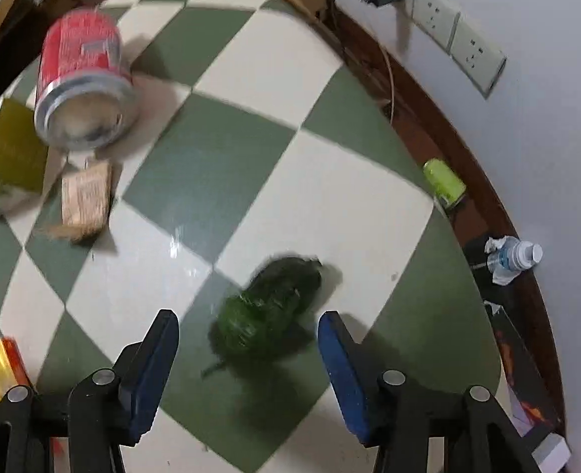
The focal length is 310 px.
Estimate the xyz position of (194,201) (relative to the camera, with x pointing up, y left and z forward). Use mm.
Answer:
(18, 48, 150)

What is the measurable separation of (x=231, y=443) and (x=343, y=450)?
53 mm

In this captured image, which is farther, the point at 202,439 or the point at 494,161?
the point at 494,161

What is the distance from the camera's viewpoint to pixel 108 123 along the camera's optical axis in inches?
5.71

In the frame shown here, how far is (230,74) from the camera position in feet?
0.54

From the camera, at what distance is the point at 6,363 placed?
13.6 cm

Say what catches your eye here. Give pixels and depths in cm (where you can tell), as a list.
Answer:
- dark green pepper (272, 310): 11.8 cm
- water bottle (514, 256)
- green cup (444, 180): 49.8 cm

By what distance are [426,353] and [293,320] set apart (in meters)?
0.06

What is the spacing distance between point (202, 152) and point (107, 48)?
8.9 centimetres

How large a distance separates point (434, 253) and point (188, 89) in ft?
0.54

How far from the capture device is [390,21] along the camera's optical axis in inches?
17.96

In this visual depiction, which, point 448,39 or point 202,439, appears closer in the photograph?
point 202,439

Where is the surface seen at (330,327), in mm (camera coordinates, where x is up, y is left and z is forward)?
(-31, -15, 104)

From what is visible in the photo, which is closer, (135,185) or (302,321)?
(302,321)

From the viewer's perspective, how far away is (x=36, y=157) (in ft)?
0.55

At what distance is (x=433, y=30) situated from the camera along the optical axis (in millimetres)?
370

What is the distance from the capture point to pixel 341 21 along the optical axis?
24.50 inches

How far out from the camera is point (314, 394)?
0.401 feet
